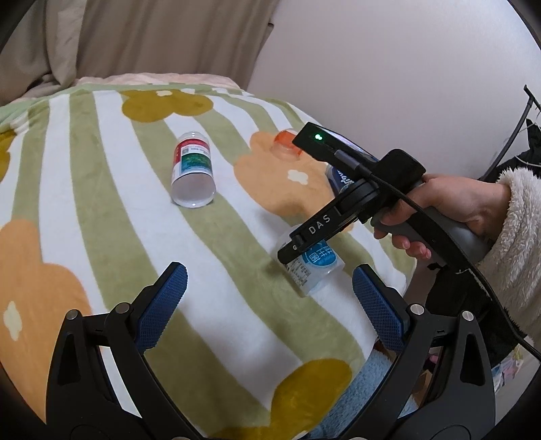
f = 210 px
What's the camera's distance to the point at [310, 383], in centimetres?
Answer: Roughly 17.4 cm.
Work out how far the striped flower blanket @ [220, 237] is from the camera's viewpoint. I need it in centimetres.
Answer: Roughly 26.1 cm.
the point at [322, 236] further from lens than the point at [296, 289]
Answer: No.
